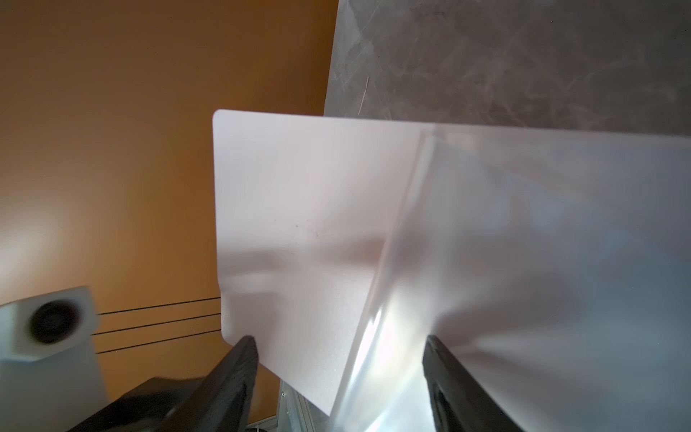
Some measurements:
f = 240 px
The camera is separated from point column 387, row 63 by 8.8 inches.
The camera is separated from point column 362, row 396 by 4.5 inches.
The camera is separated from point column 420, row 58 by 7.4 inches.
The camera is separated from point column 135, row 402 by 5.4 inches.
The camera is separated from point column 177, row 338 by 17.4 inches.
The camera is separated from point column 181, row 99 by 12.6 inches.
